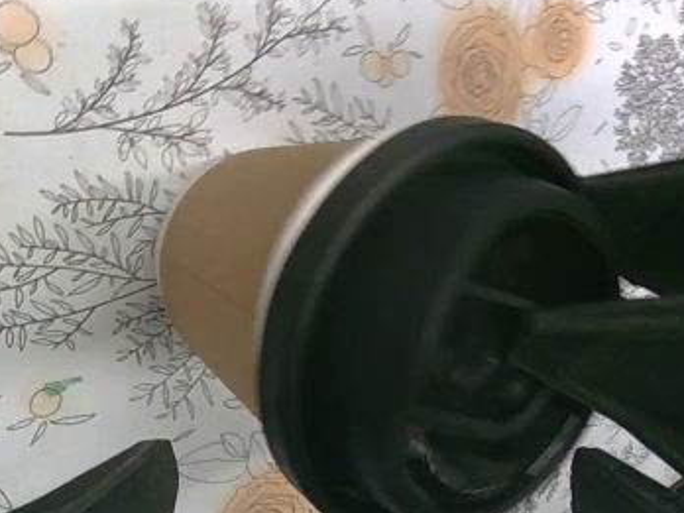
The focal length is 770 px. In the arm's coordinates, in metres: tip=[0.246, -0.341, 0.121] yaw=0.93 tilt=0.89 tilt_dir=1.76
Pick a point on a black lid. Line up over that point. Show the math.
Black lid: at (403, 423)
Spot straight below the gripper: (370, 463)
Offset right in the image: about -0.008 m, after correcting for the viewing angle (in raw pixels, the point is right of the landing spot)
Offset up in the image: about 0.015 m
Image right, in the arm's axes = (cos(yaw), sin(yaw)) = (cos(0.93), sin(0.93)) = (0.598, 0.802)
Image up, in the arm's axes = (-sin(yaw), cos(yaw)) = (-0.802, 0.598)
Move = offset right * image right + offset up * image up = -0.008 * (0.598, 0.802) + 0.015 * (-0.802, 0.598) = (-0.017, 0.003) m
New position = tip + move = (0.246, -0.341) + (-0.017, 0.003) = (0.229, -0.338) m
Distance to move = sqrt((-0.017)^2 + 0.003^2) = 0.017 m
Lined up to begin with (within 0.02 m)? 0.017 < 0.02, so yes
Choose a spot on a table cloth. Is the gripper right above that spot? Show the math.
Table cloth: at (6, 73)
Spot straight below the gripper: (370, 463)
Offset right in the image: about -0.033 m
Offset up in the image: about 0.076 m
Image right, in the arm's axes = (cos(yaw), sin(yaw)) = (cos(0.93), sin(0.93)) = (0.598, 0.802)
Image up, in the arm's axes = (-sin(yaw), cos(yaw)) = (-0.802, 0.598)
Move = offset right * image right + offset up * image up = -0.033 * (0.598, 0.802) + 0.076 * (-0.802, 0.598) = (-0.081, 0.019) m
New position = tip + move = (0.246, -0.341) + (-0.081, 0.019) = (0.165, -0.322) m
Distance to move = sqrt((-0.081)^2 + 0.019^2) = 0.083 m
Lined up (within 0.02 m)? 0.083 >= 0.02, so no
